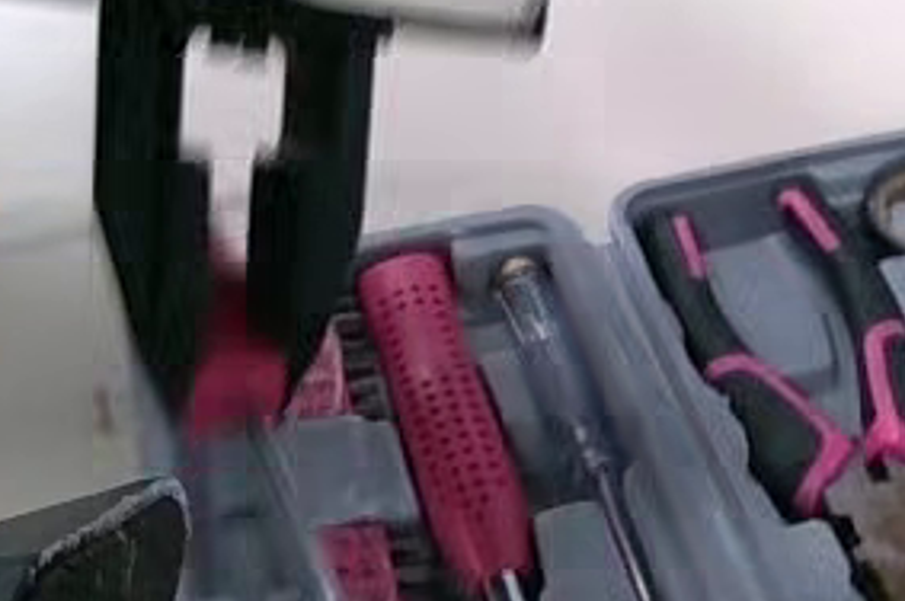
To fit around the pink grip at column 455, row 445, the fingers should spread 2.1 centimetres.
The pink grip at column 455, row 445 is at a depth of 28.8 centimetres.
